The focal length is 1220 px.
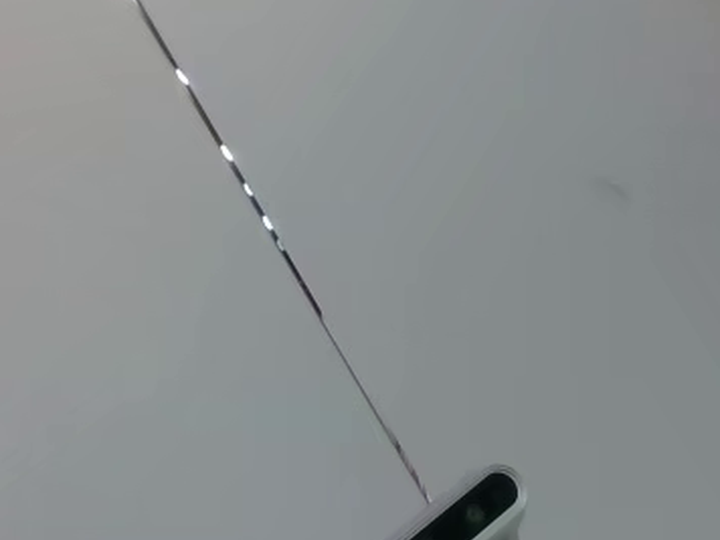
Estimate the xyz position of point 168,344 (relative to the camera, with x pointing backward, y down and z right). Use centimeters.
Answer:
(-90.8, 5.6, -14.1)

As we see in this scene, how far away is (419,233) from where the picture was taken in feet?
3.02

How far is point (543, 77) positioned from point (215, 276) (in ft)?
0.95

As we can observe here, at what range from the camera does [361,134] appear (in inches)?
36.64

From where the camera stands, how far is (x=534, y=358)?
0.91m

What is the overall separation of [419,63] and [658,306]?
257mm

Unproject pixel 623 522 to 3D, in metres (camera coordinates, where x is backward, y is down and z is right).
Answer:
(-0.894, 0.187, 0.196)

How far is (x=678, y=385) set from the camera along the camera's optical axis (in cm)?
90.7

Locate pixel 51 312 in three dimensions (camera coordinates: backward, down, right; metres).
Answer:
(-0.910, 0.032, -0.227)

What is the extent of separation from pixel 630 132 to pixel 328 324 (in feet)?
0.89

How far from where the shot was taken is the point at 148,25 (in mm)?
941

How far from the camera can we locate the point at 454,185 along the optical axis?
0.93m

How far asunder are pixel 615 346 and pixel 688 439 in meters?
0.09

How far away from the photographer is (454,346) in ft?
2.98

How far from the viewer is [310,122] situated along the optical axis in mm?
932

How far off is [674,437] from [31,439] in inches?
18.67

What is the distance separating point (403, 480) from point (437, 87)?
11.69 inches

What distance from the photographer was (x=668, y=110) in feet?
3.06
